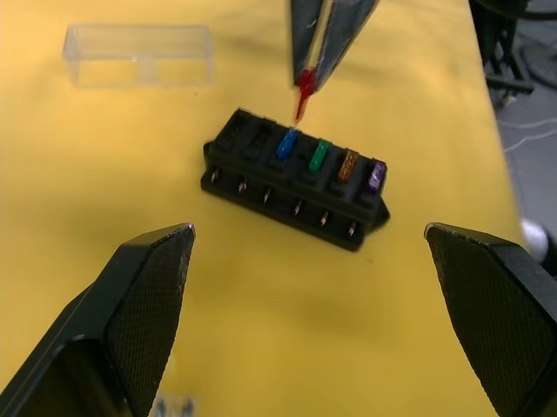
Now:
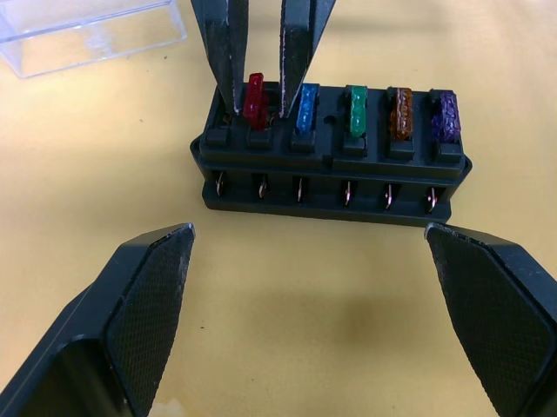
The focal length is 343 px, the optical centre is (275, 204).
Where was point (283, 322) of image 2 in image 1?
[242, 299]
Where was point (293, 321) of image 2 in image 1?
[249, 300]
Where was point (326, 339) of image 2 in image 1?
[271, 315]
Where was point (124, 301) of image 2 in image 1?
on the gripper
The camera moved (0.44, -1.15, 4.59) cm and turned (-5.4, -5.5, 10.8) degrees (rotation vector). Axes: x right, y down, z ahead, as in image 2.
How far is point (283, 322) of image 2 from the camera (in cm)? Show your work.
Same point in image 1: (242, 299)
Lens distortion: small
With the camera's turn undone = (242, 299) rotated by (5.4, 5.5, -10.8) degrees = (290, 266)
Disparity in y = 266 - 322 = -56 px
Pixels from centre = 266 - 204 = 62 px
Depth = (focal length × move down - pixels from centre × move ahead) / disparity = (343 × (-1.15) - 62 × 4.59) / (-56) = (-394.45 - 284.58) / (-56) = -679.03 / (-56) = 12.1 cm
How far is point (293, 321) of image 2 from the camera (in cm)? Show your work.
Same point in image 1: (249, 300)
Lens distortion: small
With the camera's turn undone = (249, 300) rotated by (5.4, 5.5, -10.8) degrees = (297, 266)
Disparity in y = 266 - 321 = -55 px
Pixels from centre = 266 - 204 = 62 px
Depth = (focal length × move down - pixels from centre × move ahead) / disparity = (343 × (-1.15) - 62 × 4.59) / (-55) = (-394.45 - 284.58) / (-55) = -679.03 / (-55) = 12.3 cm
